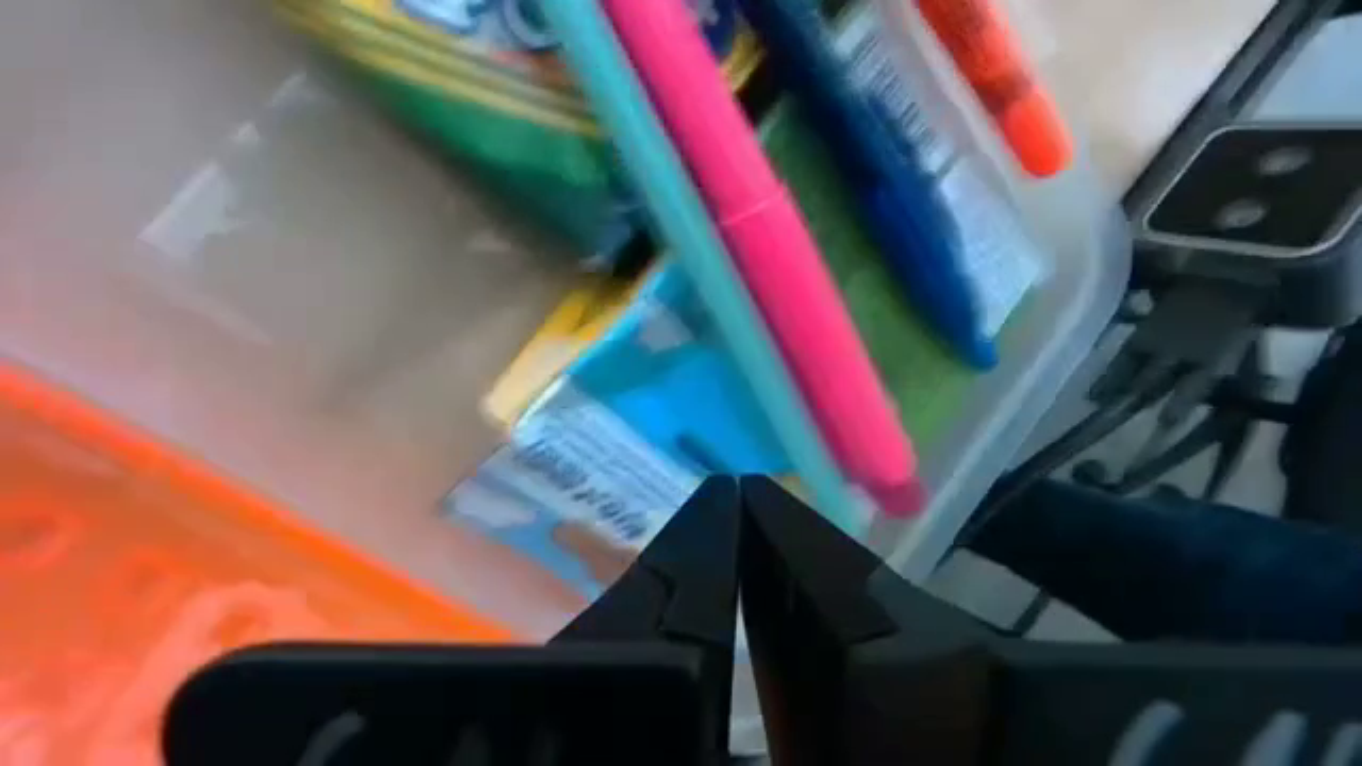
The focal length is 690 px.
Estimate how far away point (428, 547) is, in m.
0.14
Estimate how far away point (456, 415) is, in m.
0.13
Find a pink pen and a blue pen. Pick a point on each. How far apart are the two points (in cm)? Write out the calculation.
Pink pen: pixel (769, 241), depth ≈ 10.4 cm
Blue pen: pixel (909, 222), depth ≈ 12.6 cm
Difference in the image plane ≈ 3.0 cm
Depth difference = 12.6 - 10.4 = 2.2 cm
Total distance = sqrt(difference in the image plane^2 + depth difference^2) = sqrt(3.0^2 + 2.2^2) = 3.7 cm
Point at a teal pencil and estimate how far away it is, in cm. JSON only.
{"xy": [618, 92], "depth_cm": 9.5}
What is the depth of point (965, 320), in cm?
14.0
